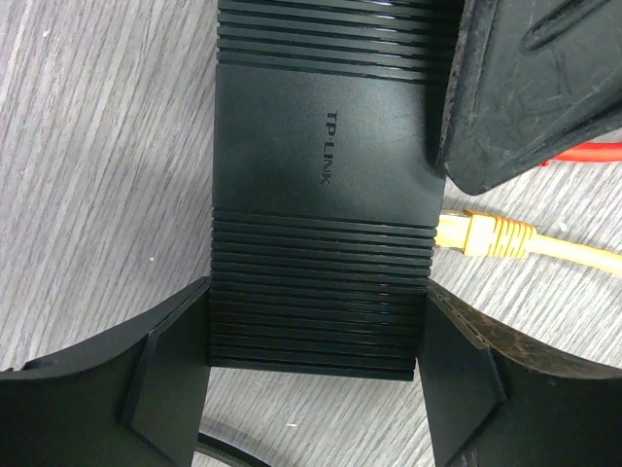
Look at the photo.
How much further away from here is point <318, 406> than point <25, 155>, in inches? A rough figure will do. 1
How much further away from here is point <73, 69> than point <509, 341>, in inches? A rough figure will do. 2
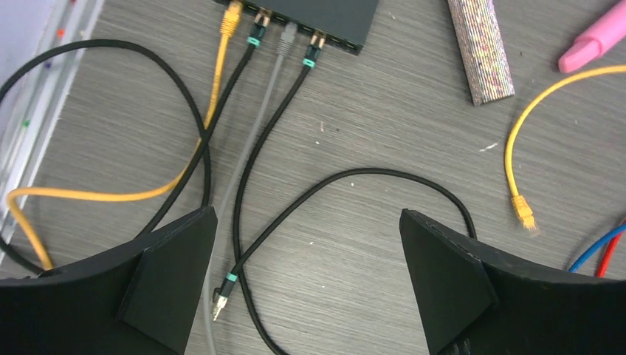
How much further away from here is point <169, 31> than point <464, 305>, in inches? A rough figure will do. 9
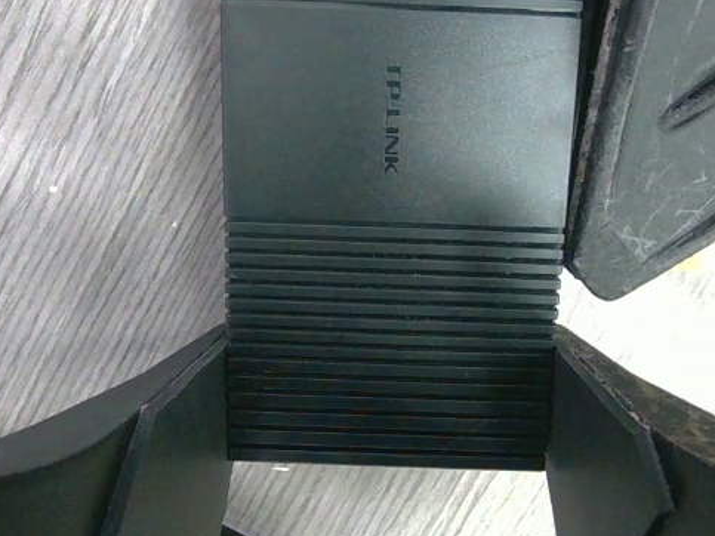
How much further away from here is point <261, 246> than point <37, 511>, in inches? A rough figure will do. 2
